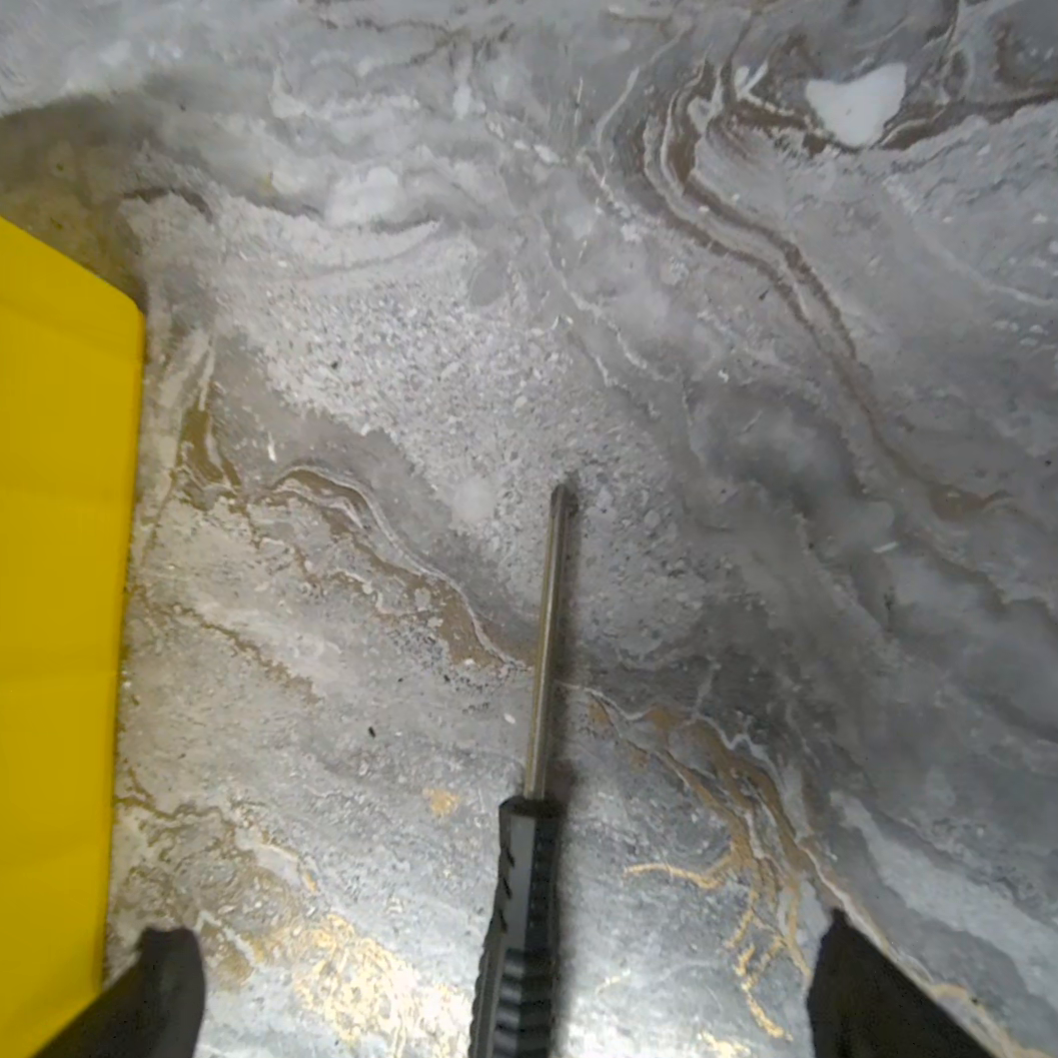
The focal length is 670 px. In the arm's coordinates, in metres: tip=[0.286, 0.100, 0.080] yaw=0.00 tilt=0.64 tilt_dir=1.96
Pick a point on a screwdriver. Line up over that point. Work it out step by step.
Screwdriver: at (520, 940)
Where the gripper would land: (605, 856)
Error right in the picture ≈ -0.018 m
Error up in the picture ≈ -0.016 m
Picture right, in the arm's axes = (cos(yaw), sin(yaw)) = (cos(0.00), sin(0.00)) = (1.000, 0.000)
Picture up, in the arm's axes = (-sin(yaw), cos(yaw)) = (0.000, 1.000)
Move = error right × picture right + error up × picture up = -0.018 × (1.000, 0.000) + (-0.016) × (0.000, 1.000) = (-0.018, -0.016) m
New position = tip + move = (0.286, 0.100) + (-0.018, -0.016) = (0.268, 0.084) m
Length of the move = √((-0.018)² + (-0.016)²) = 0.024 m
Already lined up (within 0.02 m)? 0.024 ≥ 0.02, so no
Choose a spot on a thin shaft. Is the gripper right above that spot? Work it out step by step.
Thin shaft: at (561, 493)
Where the gripper would land: (605, 856)
Error right in the picture ≈ -0.010 m
Error up in the picture ≈ 0.083 m
Picture right, in the arm's axes = (cos(yaw), sin(yaw)) = (cos(0.00), sin(0.00)) = (1.000, 0.000)
Picture up, in the arm's axes = (-sin(yaw), cos(yaw)) = (0.000, 1.000)
Move = error right × picture right + error up × picture up = -0.010 × (1.000, 0.000) + 0.083 × (0.000, 1.000) = (-0.010, 0.083) m
New position = tip + move = (0.286, 0.100) + (-0.010, 0.083) = (0.276, 0.183) m
Length of the move = √((-0.010)² + 0.083²) = 0.084 m
Lined up (within 0.02 m)? 0.084 ≥ 0.02, so no
